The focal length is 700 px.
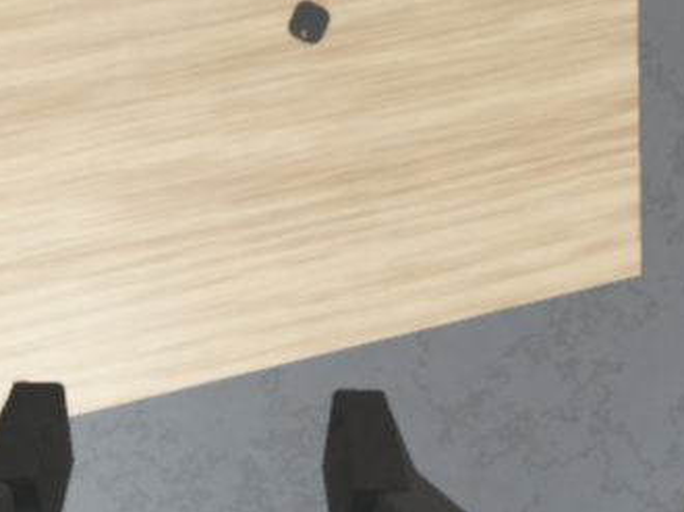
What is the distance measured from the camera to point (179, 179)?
1.225 feet

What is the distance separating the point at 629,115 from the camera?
0.449m

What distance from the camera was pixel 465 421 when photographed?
48.2 cm

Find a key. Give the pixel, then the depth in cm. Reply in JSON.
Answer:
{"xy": [314, 7], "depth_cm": 36.6}

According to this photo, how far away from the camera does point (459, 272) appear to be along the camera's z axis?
17.56 inches

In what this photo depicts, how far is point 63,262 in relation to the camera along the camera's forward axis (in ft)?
1.202

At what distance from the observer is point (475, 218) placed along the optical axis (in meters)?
0.438

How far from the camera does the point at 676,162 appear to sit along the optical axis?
1.541 ft

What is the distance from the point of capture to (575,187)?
453mm
